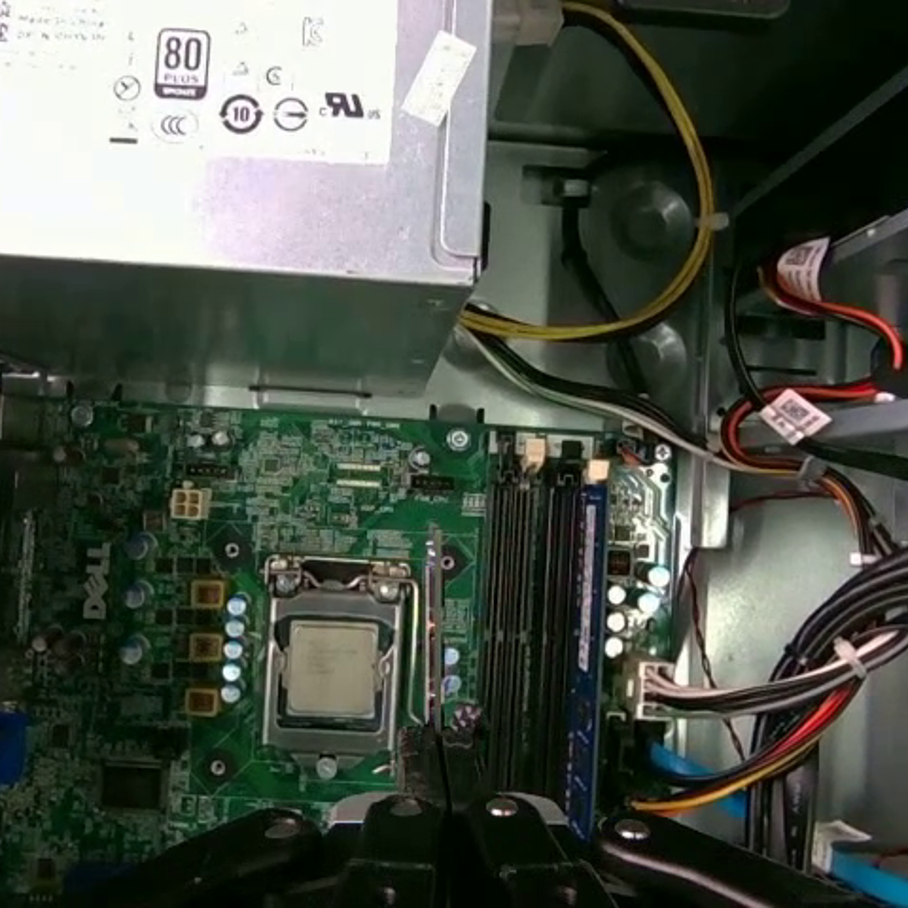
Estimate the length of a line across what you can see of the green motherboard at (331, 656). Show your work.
True size ≈ 14.0 cm
Opposite edges: (323, 820), (345, 416)
Size in pixels = sqrt((345 - 323)^2 + (820 - 416)^2) = 405 px
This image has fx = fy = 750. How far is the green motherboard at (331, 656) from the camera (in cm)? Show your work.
Distance from the camera = focal length * true size / size in pixels = 750 * 14.0 / 405 = 25.9 cm
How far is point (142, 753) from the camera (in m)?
0.26
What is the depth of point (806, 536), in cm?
28.1
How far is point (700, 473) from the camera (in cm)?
27.2
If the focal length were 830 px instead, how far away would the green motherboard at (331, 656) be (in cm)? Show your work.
Distance from the camera = focal length * true size / size in pixels = 830 * 14.0 / 405 = 28.7 cm
